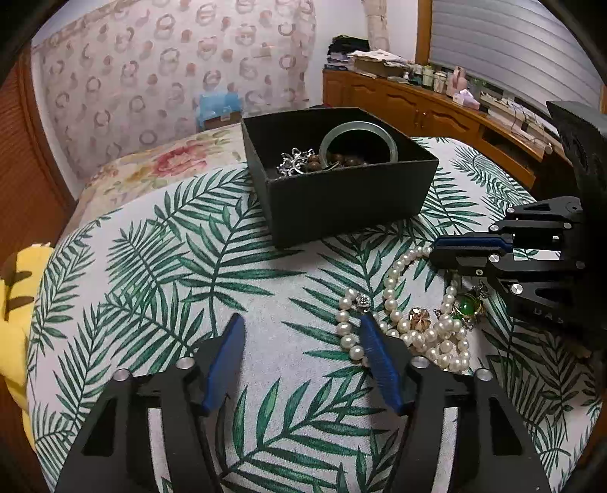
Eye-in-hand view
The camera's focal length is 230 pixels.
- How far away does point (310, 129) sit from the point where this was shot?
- Approx. 21.5 cm
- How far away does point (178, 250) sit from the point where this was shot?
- Approx. 16.2 cm
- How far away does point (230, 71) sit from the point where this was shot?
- Approx. 136.6 cm
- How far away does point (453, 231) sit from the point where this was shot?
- Approx. 17.5 cm
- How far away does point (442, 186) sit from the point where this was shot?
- Approx. 21.9 cm
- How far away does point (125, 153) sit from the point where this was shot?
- Approx. 136.5 cm
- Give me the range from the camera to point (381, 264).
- Approx. 15.4 cm
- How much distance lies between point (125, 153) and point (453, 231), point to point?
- Approx. 216.9 cm
